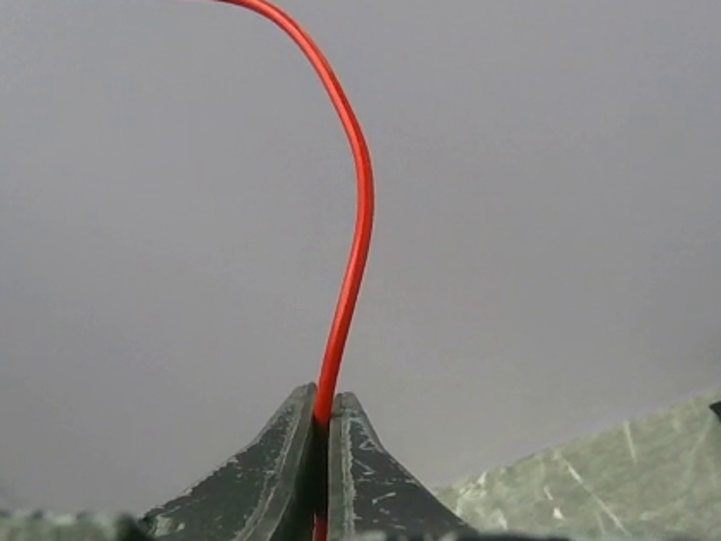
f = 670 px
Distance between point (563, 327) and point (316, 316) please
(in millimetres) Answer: 264 millimetres
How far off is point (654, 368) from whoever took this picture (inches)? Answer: 29.9 inches, roughly.
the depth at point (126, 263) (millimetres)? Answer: Its depth is about 593 millimetres.
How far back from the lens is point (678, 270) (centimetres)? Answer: Around 70.1 centimetres.
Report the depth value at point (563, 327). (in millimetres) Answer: It's roughly 709 millimetres from the lens.
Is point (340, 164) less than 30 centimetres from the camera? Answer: no
